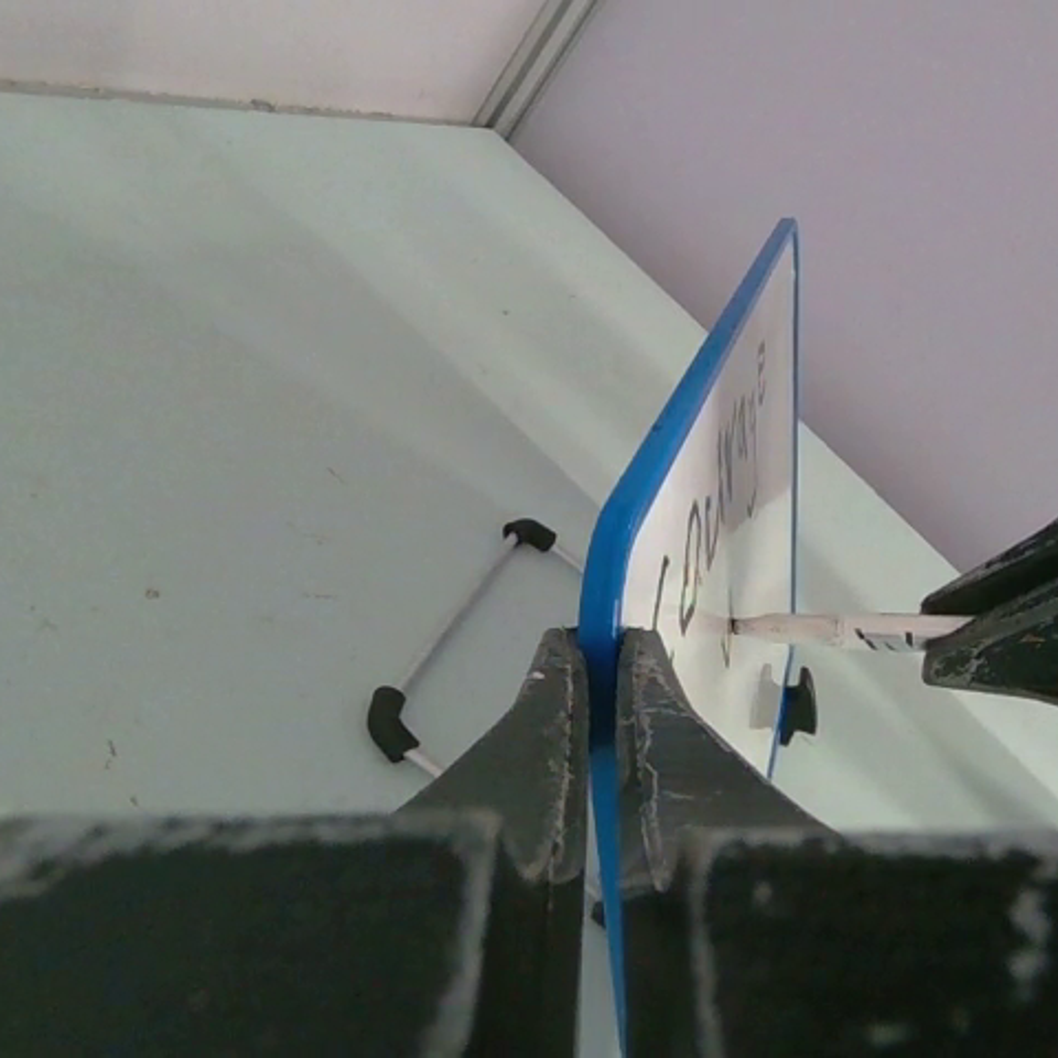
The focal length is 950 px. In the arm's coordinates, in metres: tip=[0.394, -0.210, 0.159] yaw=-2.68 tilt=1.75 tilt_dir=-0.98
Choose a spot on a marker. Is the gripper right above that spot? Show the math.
Marker: pixel (832, 629)
Going straight down, the gripper lands at: (236, 1047)
Gap right in the picture ≈ 0.089 m
Gap up in the picture ≈ 0.082 m
Picture right, in the arm's axes = (cos(yaw), sin(yaw)) = (cos(-2.68), sin(-2.68)) = (-0.895, -0.445)
Picture up, in the arm's axes = (-sin(yaw), cos(yaw)) = (0.445, -0.895)
Move = gap right × picture right + gap up × picture up = 0.089 × (-0.895, -0.445) + 0.082 × (0.445, -0.895) = (-0.043, -0.113) m
Goal = tip + move = (0.394, -0.210) + (-0.043, -0.113) = (0.351, -0.323) m
Distance to move = √((-0.043)² + (-0.113)²) = 0.121 m
Lined up (within 0.02 m)? 0.121 ≥ 0.02, so no
